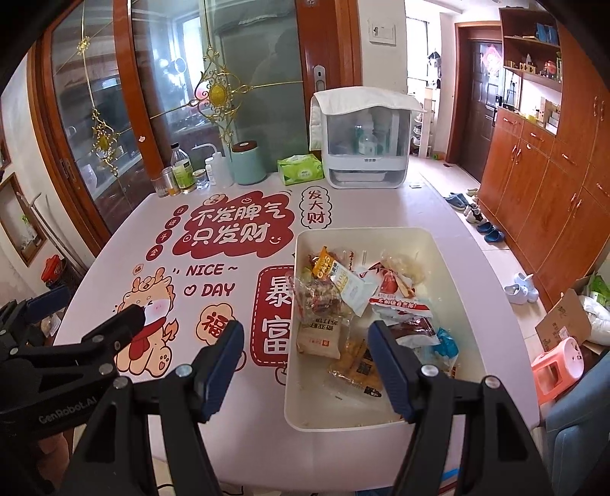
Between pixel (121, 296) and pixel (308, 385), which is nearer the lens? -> pixel (308, 385)
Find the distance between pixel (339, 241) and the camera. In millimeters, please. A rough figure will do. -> around 410mm
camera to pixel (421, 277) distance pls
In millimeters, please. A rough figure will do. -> around 399mm
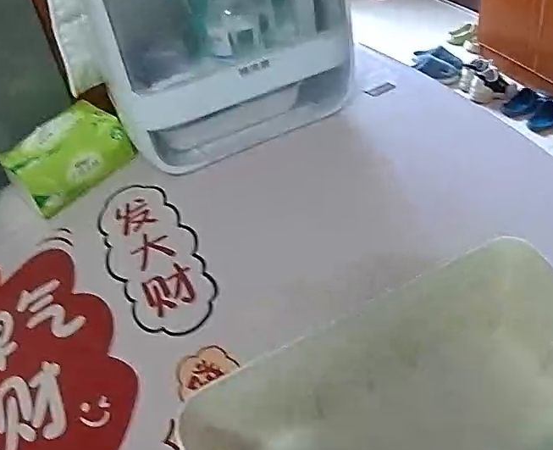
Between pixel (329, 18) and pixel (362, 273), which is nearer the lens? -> pixel (362, 273)
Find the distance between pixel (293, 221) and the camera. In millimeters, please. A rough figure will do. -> around 471mm
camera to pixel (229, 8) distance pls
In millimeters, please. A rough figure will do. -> around 470mm
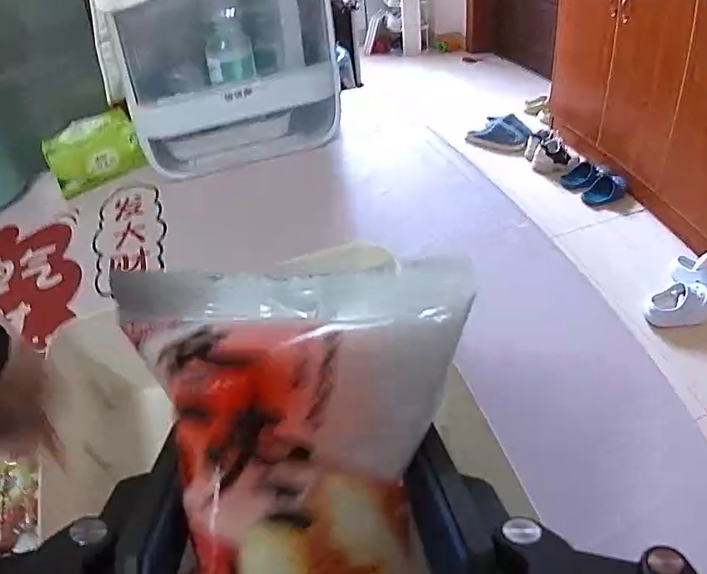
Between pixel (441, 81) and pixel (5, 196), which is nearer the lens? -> pixel (5, 196)
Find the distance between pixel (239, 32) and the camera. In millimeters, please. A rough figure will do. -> around 508mm
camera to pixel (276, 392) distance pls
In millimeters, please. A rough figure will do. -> around 90mm
